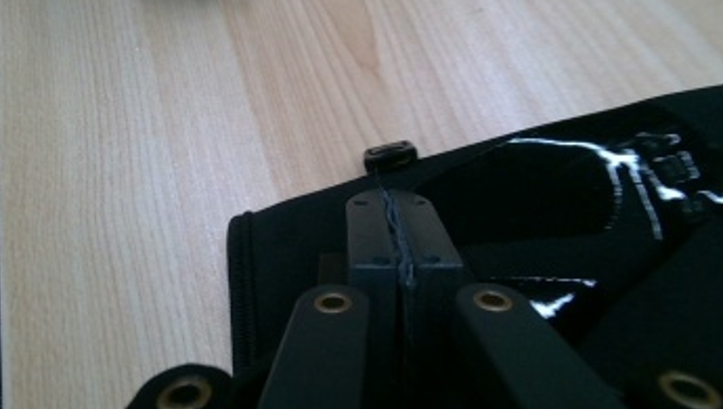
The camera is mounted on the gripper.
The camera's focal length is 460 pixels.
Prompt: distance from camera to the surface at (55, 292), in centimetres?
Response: 12.1 cm

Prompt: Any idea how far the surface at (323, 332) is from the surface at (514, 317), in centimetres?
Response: 2.7 cm

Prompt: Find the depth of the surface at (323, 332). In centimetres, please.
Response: 6.2 cm

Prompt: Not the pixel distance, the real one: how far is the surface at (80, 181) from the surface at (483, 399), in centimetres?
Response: 12.8 cm

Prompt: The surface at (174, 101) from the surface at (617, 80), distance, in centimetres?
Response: 13.2 cm

